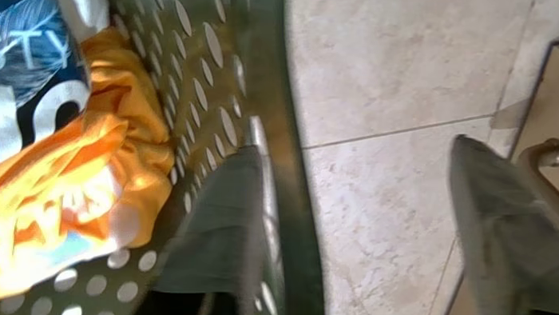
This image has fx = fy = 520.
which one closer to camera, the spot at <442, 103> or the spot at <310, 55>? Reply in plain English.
Of the spot at <442, 103> and the spot at <310, 55>, the lower depth value goes to the spot at <310, 55>.
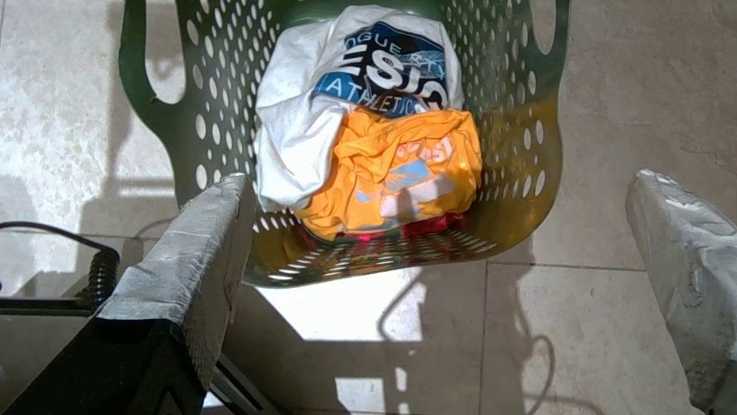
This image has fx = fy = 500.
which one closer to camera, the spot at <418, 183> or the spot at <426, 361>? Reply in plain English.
Of the spot at <418, 183> and the spot at <426, 361>, the lower depth value goes to the spot at <418, 183>.
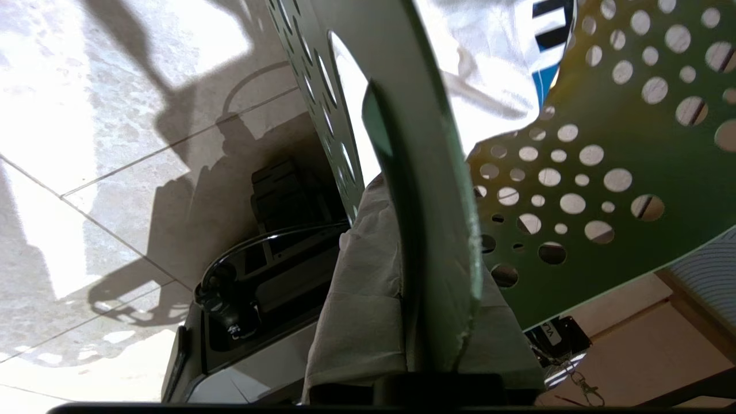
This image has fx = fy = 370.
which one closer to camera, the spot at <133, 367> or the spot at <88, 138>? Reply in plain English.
Of the spot at <133, 367> and the spot at <88, 138>, the lower depth value goes to the spot at <88, 138>.
